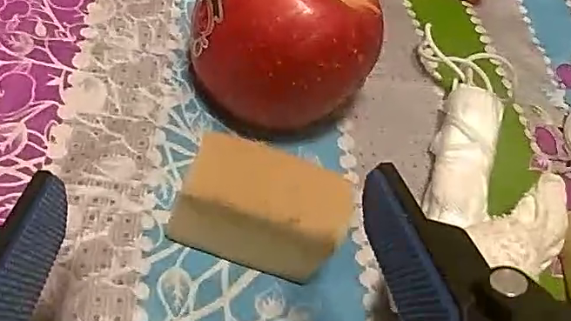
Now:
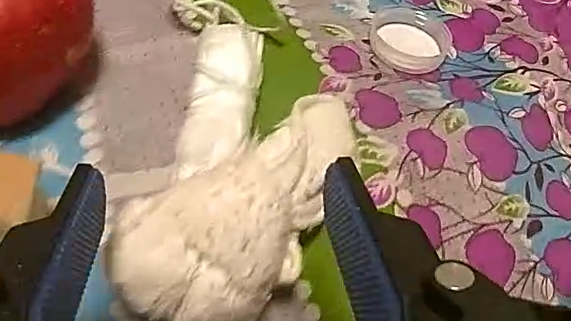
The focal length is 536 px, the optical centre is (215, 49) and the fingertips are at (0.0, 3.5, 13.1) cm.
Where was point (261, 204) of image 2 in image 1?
[532, 260]
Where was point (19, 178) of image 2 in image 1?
[340, 198]
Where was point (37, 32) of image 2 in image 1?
[354, 56]
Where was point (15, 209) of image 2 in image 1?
[340, 229]
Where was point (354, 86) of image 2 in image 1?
[553, 168]
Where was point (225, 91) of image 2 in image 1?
[477, 150]
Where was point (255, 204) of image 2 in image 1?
[529, 260]
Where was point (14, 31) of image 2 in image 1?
[335, 50]
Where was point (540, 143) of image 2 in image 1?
out of view
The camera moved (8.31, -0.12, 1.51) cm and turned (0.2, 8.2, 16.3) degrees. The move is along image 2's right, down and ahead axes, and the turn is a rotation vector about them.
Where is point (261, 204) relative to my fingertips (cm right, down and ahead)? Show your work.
Same point in image 1: (532, 260)
Lens distortion: too large to triangulate
Depth ≈ 14.2 cm
Right of the camera = (x - centre x) * depth / focal length = (261 - 215) * 14.2 / 536 = 1.2 cm
Down from the camera = (y - centre y) * depth / focal length = (204 - 49) * 14.2 / 536 = 4.1 cm
From the fingertips = (right, down, depth) - fingertips = (1.2, 4.1, 14.2) - (0.0, 3.5, 13.1) = (1.2, 0.6, 1.1) cm
Is that point where the fingertips would close? maybe
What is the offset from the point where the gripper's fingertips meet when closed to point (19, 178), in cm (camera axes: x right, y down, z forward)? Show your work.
Same point in image 1: (340, 198)
Lens distortion: too large to triangulate
Depth ≈ 14.4 cm
Right of the camera ≈ -5.7 cm
Down from the camera ≈ 3.7 cm
From the fingertips = (right, down, depth) - fingertips = (-5.7, 3.7, 14.4) - (0.0, 3.5, 13.1) = (-5.7, 0.2, 1.3) cm
Is that point where the fingertips would close? no
